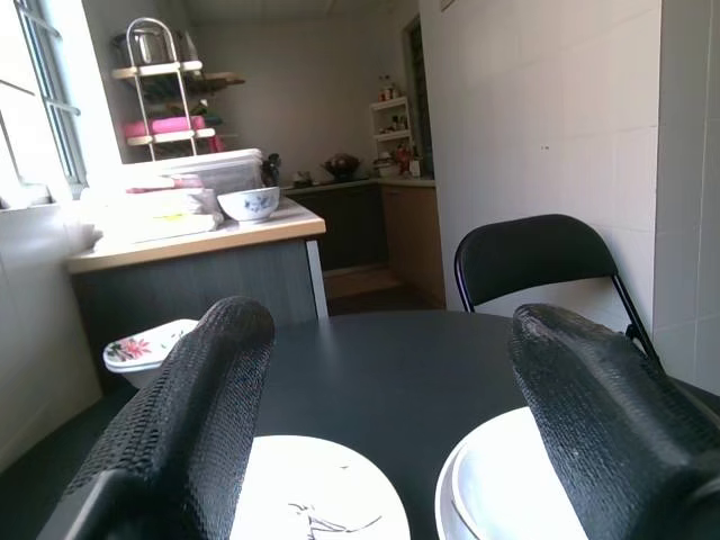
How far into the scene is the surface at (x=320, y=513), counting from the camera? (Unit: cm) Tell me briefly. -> It's 32.3 cm away.
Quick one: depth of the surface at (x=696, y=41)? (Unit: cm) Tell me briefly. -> 96.7 cm from the camera.
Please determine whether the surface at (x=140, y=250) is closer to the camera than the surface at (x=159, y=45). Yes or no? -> yes
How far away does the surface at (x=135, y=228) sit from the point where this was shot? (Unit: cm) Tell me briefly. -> The surface at (x=135, y=228) sits about 82.2 cm away.
